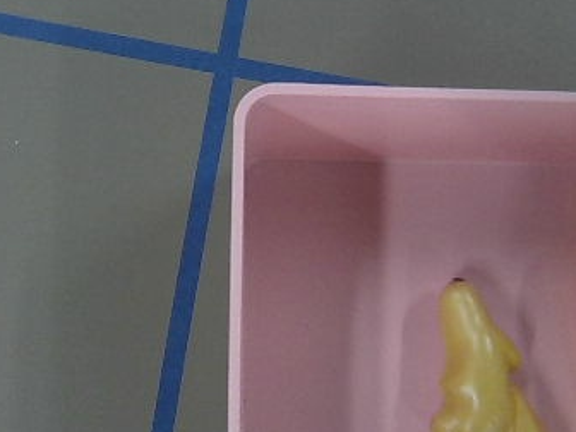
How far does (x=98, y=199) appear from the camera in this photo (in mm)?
373

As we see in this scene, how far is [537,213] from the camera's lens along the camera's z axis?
1.306 feet

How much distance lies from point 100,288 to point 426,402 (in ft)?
0.534

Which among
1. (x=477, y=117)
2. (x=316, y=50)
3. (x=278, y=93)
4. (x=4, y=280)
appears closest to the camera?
(x=278, y=93)

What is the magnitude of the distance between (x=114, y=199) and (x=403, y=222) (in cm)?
13.9

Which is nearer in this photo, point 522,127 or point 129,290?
point 522,127

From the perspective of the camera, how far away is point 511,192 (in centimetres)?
39.7

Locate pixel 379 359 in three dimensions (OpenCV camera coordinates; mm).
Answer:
(43, 68, 381)

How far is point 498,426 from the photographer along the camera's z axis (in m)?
0.360

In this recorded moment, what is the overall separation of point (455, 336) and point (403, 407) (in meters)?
0.043

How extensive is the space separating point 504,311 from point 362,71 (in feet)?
0.442

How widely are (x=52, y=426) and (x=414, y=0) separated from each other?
0.881ft

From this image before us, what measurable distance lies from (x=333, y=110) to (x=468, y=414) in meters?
0.152

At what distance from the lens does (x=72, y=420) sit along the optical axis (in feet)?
1.186

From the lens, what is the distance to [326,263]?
38.2cm

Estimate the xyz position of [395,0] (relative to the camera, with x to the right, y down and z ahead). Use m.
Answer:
(0.052, -0.106, 0.400)

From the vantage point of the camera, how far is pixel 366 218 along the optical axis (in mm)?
386

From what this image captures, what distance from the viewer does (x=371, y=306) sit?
1.257 ft

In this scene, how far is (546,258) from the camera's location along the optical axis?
39.7cm

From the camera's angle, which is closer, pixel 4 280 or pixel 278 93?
pixel 278 93

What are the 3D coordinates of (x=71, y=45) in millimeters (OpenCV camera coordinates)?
(-104, -82, 378)

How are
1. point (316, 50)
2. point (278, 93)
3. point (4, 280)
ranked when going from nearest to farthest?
point (278, 93)
point (4, 280)
point (316, 50)

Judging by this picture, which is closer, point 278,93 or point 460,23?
point 278,93
